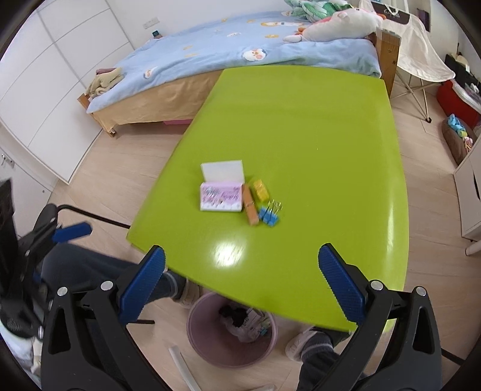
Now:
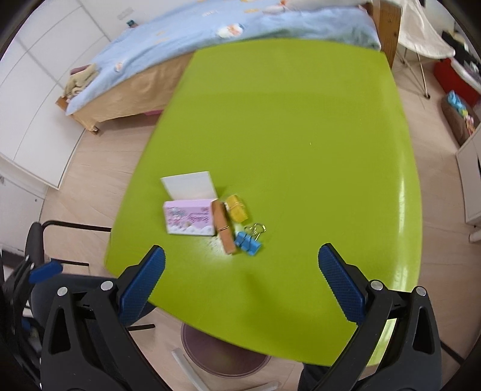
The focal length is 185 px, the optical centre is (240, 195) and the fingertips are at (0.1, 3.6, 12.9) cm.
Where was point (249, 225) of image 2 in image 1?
[270, 201]
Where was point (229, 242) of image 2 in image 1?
[253, 215]
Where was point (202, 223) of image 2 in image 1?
[232, 200]
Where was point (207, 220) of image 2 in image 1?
[237, 198]
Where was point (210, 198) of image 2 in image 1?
[240, 182]
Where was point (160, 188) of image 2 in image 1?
[195, 174]
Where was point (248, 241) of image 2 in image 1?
[269, 214]
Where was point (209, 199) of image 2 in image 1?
[239, 182]
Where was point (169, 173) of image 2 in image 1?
[206, 160]
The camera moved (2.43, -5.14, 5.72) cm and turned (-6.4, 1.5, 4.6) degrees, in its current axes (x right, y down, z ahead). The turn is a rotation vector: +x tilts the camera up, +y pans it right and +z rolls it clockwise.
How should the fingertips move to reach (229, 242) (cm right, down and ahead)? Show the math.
Match in image 1: (253, 215)
Lens distortion: small
Without the rotation = (253, 215) rotated by (6.4, -1.5, -4.6) degrees = (249, 193)
Parallax in y = 193 − 242 = -49 px
Pixels from centre = 193 − 195 = -2 px
Depth = (focal length × move down − pixels from centre × move ahead) ÷ parallax = (185 × (-5.14) − (-2) × 5.72) ÷ (-49) = (-950.9 − (-11.44)) ÷ (-49) = -939.46 ÷ (-49) = 19.2 cm
Right of the camera = (x − centre x) × depth ÷ focal length = (229 − 240) × 19.2 ÷ 185 = -1.1 cm
Down from the camera = (y − centre y) × depth ÷ focal length = (242 − 195) × 19.2 ÷ 185 = 4.9 cm
Offset = (right, down, depth) − fingertips = (-1.1, 4.9, 19.2) − (0.1, 3.6, 12.9) = (-1.2, 1.3, 6.3) cm
Between the fingers? no
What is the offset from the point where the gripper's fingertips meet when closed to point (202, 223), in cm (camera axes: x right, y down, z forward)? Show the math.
Match in image 1: (232, 200)
Lens distortion: small
Without the rotation = (232, 200) rotated by (6.4, -1.5, -4.6) degrees = (227, 180)
Parallax in y = 180 − 223 = -43 px
Pixels from centre = 180 − 195 = -15 px
Depth = (focal length × move down − pixels from centre × move ahead) ÷ parallax = (185 × (-5.14) − (-15) × 5.72) ÷ (-43) = (-950.9 − (-85.8)) ÷ (-43) = -865.1 ÷ (-43) = 20.1 cm
Right of the camera ≈ -4.2 cm
Down from the camera ≈ 3.2 cm
Offset = (right, down, depth) − fingertips = (-4.2, 3.2, 20.1) − (0.1, 3.6, 12.9) = (-4.3, -0.4, 7.2) cm
Between the fingers? no
